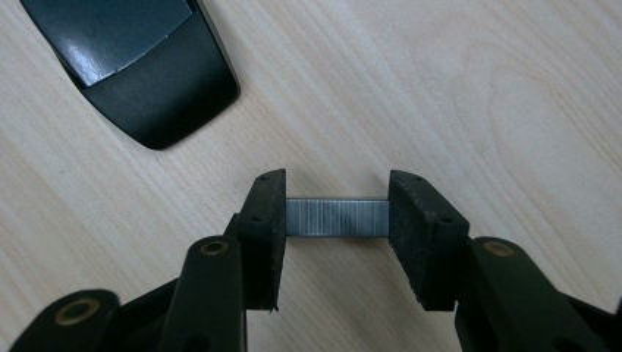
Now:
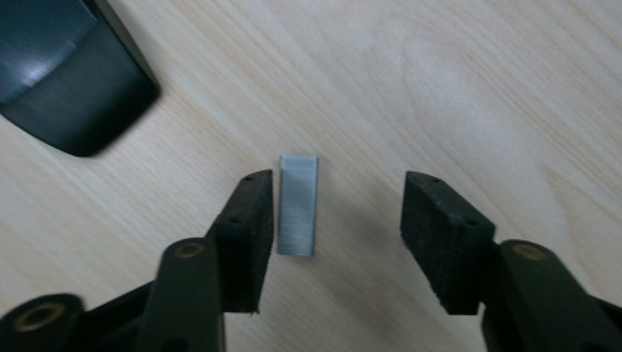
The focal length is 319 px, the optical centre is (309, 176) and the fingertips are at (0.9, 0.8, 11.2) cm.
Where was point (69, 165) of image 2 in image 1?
[138, 154]
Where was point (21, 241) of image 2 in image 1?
[79, 225]
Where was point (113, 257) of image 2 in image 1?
[168, 254]
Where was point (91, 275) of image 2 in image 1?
[143, 269]
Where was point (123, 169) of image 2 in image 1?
[191, 165]
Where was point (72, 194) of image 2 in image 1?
[136, 184]
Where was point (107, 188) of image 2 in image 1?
[172, 183]
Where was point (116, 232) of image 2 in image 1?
[174, 229]
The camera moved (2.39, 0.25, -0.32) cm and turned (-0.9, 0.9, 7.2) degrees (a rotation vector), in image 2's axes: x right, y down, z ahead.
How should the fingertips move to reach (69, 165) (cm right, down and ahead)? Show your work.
In image 1: (138, 154)
Lens distortion: small
Without the rotation = (138, 154) rotated by (0.9, -0.9, -7.2) degrees = (130, 171)
Disparity in x = 130 - 69 = 61 px
Pixels from centre = 130 - 309 = -179 px
Depth = (focal length * move right - pixels from centre * move ahead) / disparity = (319 * 2.39 - (-179) * (-0.32)) / 61 = (762.41 - 57.28) / 61 = 705.13 / 61 = 11.6 cm
Right of the camera = (x - centre x) * depth / focal length = (69 - 309) * 11.6 / 319 = -8.7 cm
Down from the camera = (y - centre y) * depth / focal length = (165 - 176) * 11.6 / 319 = -0.4 cm
From the fingertips = (right, down, depth) - fingertips = (-8.7, -0.4, 11.6) - (0.9, 0.8, 11.2) = (-9.6, -1.2, 0.4) cm
Is that point where the fingertips would close? no
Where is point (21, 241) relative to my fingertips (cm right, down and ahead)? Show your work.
In image 1: (79, 225)
Lens distortion: small
Without the rotation = (79, 225) rotated by (0.9, -0.9, -7.2) degrees = (80, 249)
Disparity in x = 80 - 21 = 59 px
Pixels from centre = 80 - 309 = -229 px
Depth = (focal length * move right - pixels from centre * move ahead) / disparity = (319 * 2.39 - (-229) * (-0.32)) / 59 = (762.41 - 73.28) / 59 = 689.13 / 59 = 11.7 cm
Right of the camera = (x - centre x) * depth / focal length = (21 - 309) * 11.7 / 319 = -10.6 cm
Down from the camera = (y - centre y) * depth / focal length = (241 - 176) * 11.7 / 319 = 2.4 cm
From the fingertips = (right, down, depth) - fingertips = (-10.6, 2.4, 11.7) - (0.9, 0.8, 11.2) = (-11.5, 1.6, 0.5) cm
Is that point where the fingertips would close? no
